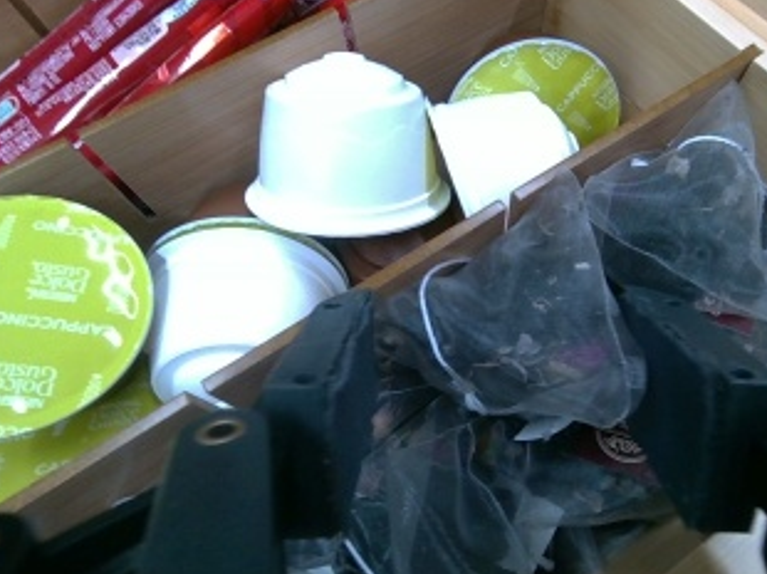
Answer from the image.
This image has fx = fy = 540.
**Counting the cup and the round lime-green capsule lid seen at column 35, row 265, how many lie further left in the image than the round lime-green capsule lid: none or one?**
none

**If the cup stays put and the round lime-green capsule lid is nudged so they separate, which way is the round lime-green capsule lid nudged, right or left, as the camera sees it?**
left

